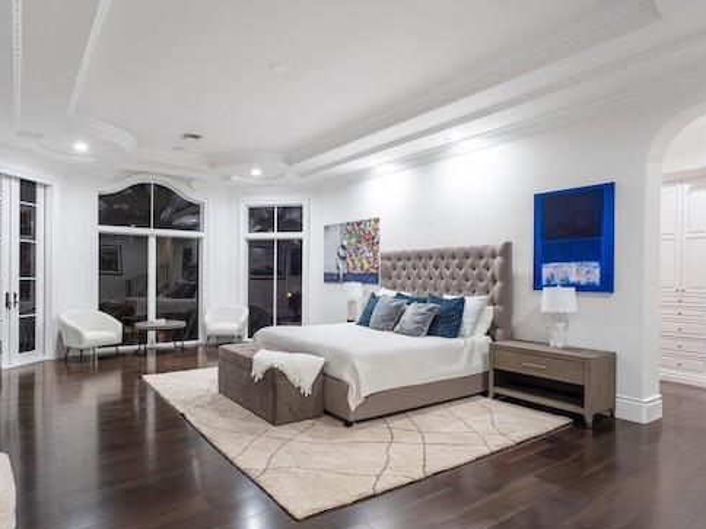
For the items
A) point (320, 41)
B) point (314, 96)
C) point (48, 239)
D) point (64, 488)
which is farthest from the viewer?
point (48, 239)

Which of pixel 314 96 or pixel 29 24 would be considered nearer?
pixel 29 24

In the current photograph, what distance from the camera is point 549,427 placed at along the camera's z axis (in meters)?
3.71

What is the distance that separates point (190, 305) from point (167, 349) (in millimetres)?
840

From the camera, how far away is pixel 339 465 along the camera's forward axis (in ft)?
9.43

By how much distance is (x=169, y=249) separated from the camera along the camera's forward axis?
7498 millimetres

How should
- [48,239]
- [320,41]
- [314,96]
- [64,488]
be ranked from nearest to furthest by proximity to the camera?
[64,488], [320,41], [314,96], [48,239]

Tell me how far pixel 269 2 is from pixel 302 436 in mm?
2940

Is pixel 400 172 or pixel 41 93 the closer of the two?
pixel 41 93

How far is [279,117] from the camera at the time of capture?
513cm

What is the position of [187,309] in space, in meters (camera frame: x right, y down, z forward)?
(-2.77, 0.76, 7.62)

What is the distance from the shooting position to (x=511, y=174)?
4.88 metres

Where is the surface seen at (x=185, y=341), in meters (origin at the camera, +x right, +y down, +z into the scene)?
(-2.79, 1.29, 7.60)

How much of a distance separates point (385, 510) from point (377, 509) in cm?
5

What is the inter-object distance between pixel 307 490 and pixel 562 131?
3.82m

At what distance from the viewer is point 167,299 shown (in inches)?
293

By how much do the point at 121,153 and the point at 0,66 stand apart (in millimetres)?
2503

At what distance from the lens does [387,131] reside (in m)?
5.11

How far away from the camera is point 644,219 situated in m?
3.92

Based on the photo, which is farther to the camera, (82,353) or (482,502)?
(82,353)

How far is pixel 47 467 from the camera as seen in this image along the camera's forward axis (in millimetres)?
2740

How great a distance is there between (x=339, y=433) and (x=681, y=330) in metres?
4.22

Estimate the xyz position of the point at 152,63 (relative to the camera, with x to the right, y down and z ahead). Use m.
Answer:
(-1.64, -1.64, 3.76)
